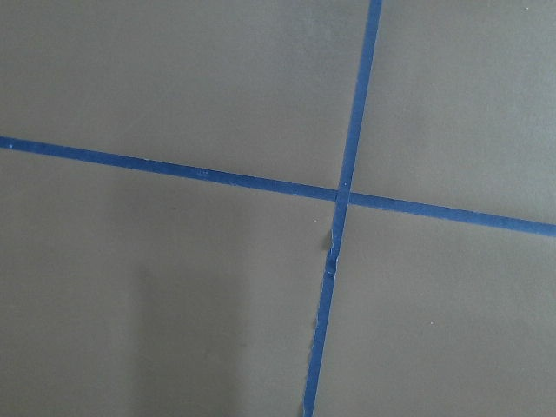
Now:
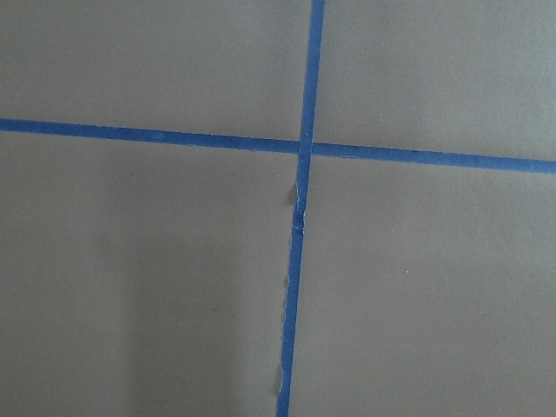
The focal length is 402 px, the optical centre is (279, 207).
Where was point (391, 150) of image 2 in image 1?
[424, 205]
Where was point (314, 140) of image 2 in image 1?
[352, 190]
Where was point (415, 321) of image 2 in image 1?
[435, 370]
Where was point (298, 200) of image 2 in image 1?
[332, 246]
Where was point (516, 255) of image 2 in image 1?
[536, 315]
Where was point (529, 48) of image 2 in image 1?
out of view
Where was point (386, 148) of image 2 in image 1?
[419, 203]
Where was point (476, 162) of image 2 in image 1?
[504, 224]
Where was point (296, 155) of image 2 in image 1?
[334, 203]
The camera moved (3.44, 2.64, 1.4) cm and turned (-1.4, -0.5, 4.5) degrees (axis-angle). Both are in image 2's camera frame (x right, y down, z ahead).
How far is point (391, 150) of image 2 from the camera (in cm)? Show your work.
In image 1: (424, 205)
Lens distortion: small
Corrected for the turn = (424, 205) rotated by (1.4, 0.5, -4.5) degrees = (427, 184)
Disparity in x = 427 - 391 = 36 px
Pixels from centre = 427 - 279 = 148 px
Depth = (focal length * move right - pixels from centre * move ahead) / disparity = (402 * 3.44 - 148 * 1.4) / 36 = (1382.88 - 207.2) / 36 = 1175.68 / 36 = 32.7 cm
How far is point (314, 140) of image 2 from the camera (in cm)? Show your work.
In image 1: (352, 190)
Lens distortion: small
Corrected for the turn = (352, 190) rotated by (1.4, 0.5, -4.5) degrees = (354, 174)
Disparity in x = 354 - 314 = 40 px
Pixels from centre = 354 - 279 = 75 px
Depth = (focal length * move right - pixels from centre * move ahead) / disparity = (402 * 3.44 - 75 * 1.4) / 40 = (1382.88 - 105) / 40 = 1277.88 / 40 = 31.9 cm
